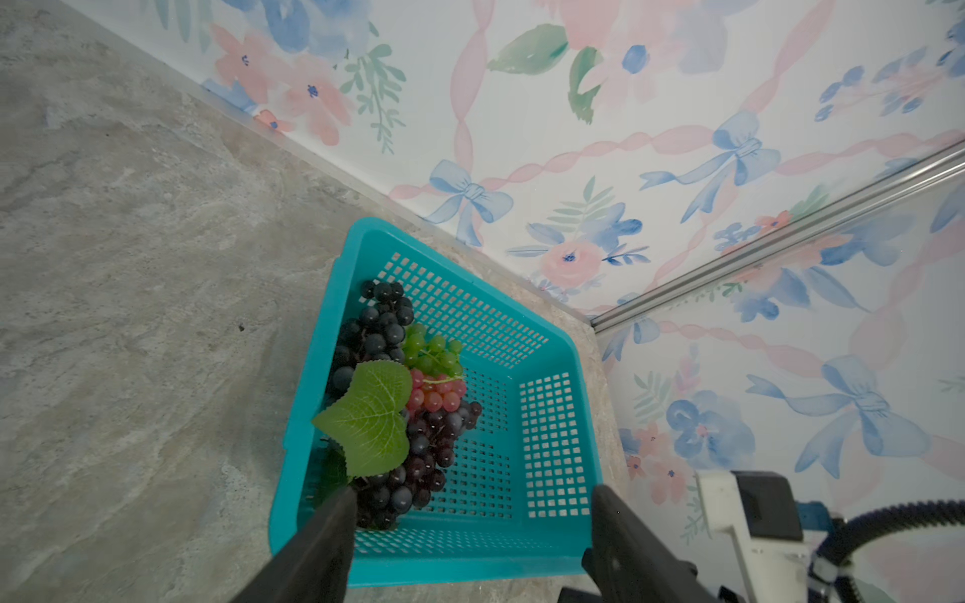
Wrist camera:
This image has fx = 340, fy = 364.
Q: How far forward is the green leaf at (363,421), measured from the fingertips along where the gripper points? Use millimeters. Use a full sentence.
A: The remaining forward travel before the fingers are even with the green leaf at (363,421) is 109 millimeters.
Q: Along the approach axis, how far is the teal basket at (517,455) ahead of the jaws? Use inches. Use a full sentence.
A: The along-axis distance from the fingertips to the teal basket at (517,455) works out to 10.4 inches.
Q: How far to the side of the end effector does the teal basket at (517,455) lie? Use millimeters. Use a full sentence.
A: The side-to-side move that centers the gripper on the teal basket at (517,455) is 58 millimeters right.
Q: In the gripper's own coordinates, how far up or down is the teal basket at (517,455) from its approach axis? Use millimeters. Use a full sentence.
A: The up/down offset of the teal basket at (517,455) from the tool axis, in gripper coordinates, is 288 millimeters down.
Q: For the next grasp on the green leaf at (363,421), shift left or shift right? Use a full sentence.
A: Measured against the claw, the green leaf at (363,421) lies left.
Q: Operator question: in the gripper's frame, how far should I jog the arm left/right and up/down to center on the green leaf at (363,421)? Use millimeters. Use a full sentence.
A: The alignment correction needed for the green leaf at (363,421) in the gripper's frame is 76 millimeters left and 80 millimeters down.
